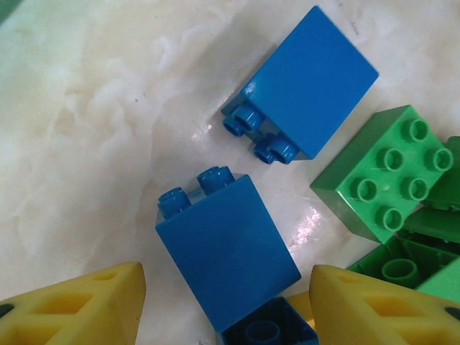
If this photo were mirrored left-to-right, would the green brick @ (388,172) appear on the right or left of the blue lego @ (218,241)?
a: left
b: right

a

Sweeping the gripper from the image's left edge toward its right edge, which object does it meet first, the green brick @ (388,172) or the darker blue brick @ (269,332)?
a: the darker blue brick
b: the green brick

a

